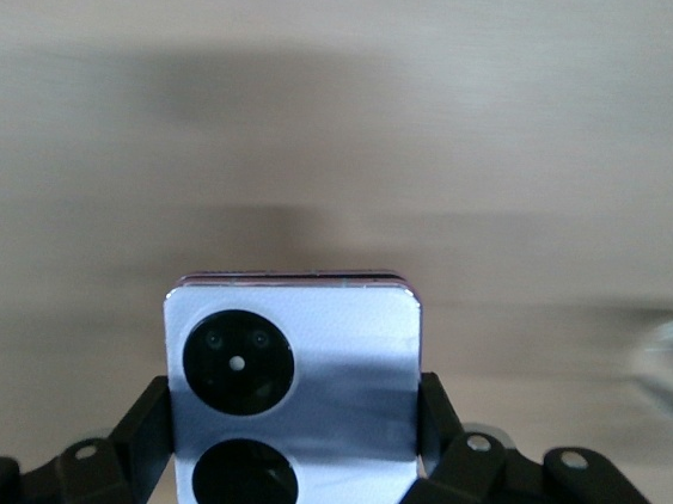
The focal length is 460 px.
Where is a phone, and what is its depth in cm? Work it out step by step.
Location: (293, 367)
Endpoints: (170, 387), (417, 387)
Span in pixels = 417 - 170 = 247 px
True span: about 7.1 cm
Depth = focal length * true span / span in pixels = 460 * 7.1 / 247 = 13.2 cm
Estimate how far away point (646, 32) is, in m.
0.196
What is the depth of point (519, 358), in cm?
24.4
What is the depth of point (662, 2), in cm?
19.2
